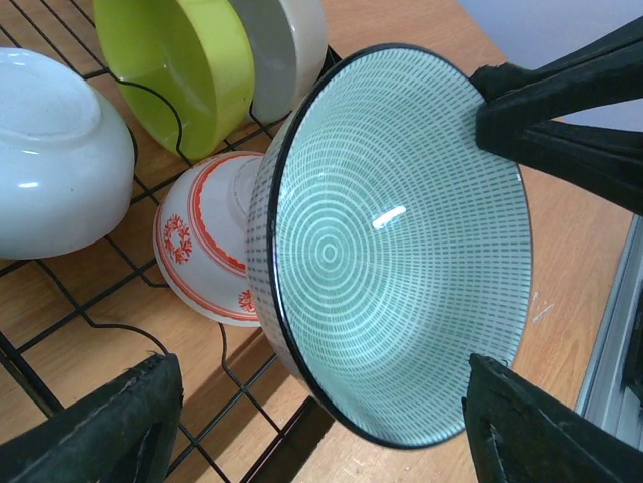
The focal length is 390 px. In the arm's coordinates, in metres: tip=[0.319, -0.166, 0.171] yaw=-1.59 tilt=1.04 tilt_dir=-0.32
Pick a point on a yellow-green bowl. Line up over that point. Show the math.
Yellow-green bowl: pixel (184, 49)
Spot straight below the gripper: (195, 423)
Offset right in the picture ≈ -0.055 m
Offset up in the picture ≈ 0.220 m
Picture right, in the arm's axes = (cos(yaw), sin(yaw)) = (cos(-1.59), sin(-1.59)) = (-0.019, -1.000)
Picture up, in the arm's axes = (-sin(yaw), cos(yaw)) = (1.000, -0.019)
Move = offset right · picture right + offset up · picture up = -0.055 · (-0.019, -1.000) + 0.220 · (1.000, -0.019) = (0.221, 0.051) m
Target = tip + move = (0.319, -0.166) + (0.221, 0.051) = (0.540, -0.115) m
Length of the move = √(0.221² + 0.051²) = 0.227 m
Lined up to begin with (within 0.02 m)? 0.227 ≥ 0.02, so no
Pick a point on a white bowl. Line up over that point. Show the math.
White bowl: pixel (65, 141)
Spot straight below the gripper: (195, 423)
Offset right in the picture ≈ -0.090 m
Offset up in the picture ≈ 0.104 m
Picture right, in the arm's axes = (cos(yaw), sin(yaw)) = (cos(-1.59), sin(-1.59)) = (-0.019, -1.000)
Picture up, in the arm's axes = (-sin(yaw), cos(yaw)) = (1.000, -0.019)
Move = offset right · picture right + offset up · picture up = -0.090 · (-0.019, -1.000) + 0.104 · (1.000, -0.019) = (0.106, 0.088) m
Target = tip + move = (0.319, -0.166) + (0.106, 0.088) = (0.425, -0.078) m
Length of the move = √(0.106² + 0.088²) = 0.138 m
Lined up to begin with (within 0.02 m)? 0.138 ≥ 0.02, so no
